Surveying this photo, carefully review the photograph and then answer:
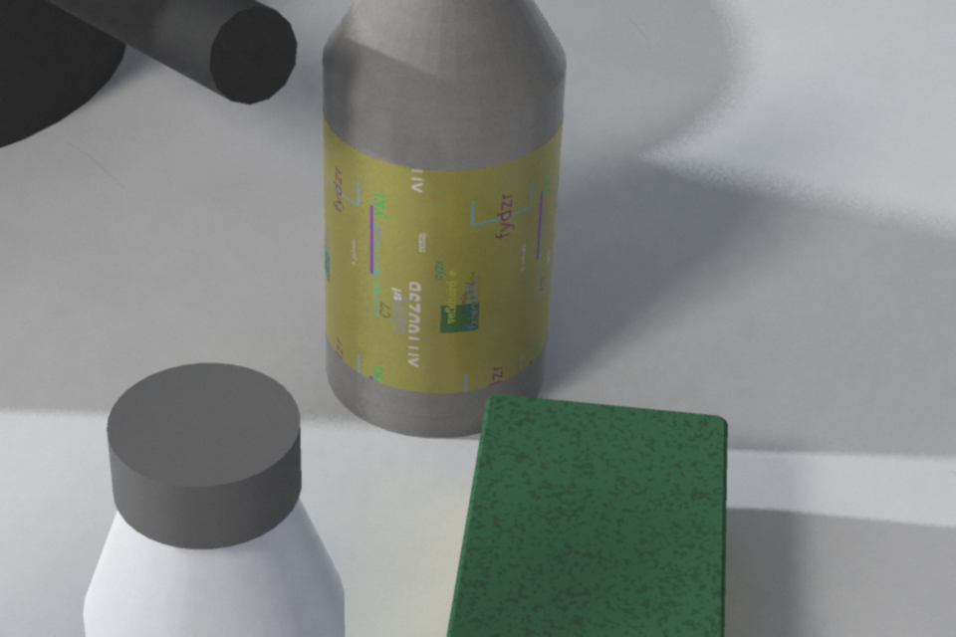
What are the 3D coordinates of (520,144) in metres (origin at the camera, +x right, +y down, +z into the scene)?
(0.010, -0.040, 0.464)

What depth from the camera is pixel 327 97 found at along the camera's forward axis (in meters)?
0.472

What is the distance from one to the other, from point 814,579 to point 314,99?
251 millimetres

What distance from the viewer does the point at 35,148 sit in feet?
2.008

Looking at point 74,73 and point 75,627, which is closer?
point 75,627

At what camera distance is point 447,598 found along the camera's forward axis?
0.465 m

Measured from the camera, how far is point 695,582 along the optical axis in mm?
424

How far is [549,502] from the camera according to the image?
44.3cm

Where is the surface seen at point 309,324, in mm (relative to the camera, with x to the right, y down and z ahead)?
(-46, 2, 546)

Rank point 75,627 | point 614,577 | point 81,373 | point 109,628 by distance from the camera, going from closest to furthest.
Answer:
point 109,628 → point 614,577 → point 75,627 → point 81,373

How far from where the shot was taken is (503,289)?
19.19 inches

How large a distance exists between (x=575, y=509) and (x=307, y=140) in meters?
0.218

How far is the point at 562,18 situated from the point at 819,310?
0.584 ft

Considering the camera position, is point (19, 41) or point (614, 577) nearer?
point (614, 577)

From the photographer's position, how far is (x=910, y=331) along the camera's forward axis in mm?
554

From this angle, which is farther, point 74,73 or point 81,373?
point 74,73

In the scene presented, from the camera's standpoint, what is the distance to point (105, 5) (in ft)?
1.522

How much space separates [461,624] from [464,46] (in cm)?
13.1

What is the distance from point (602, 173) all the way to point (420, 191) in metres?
0.157

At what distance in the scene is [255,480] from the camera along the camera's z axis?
0.303 metres

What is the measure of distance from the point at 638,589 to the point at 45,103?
0.285 metres

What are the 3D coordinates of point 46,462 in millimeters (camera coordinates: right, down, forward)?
(-107, 36, 498)

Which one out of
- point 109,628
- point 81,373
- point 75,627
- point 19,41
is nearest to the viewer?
point 109,628
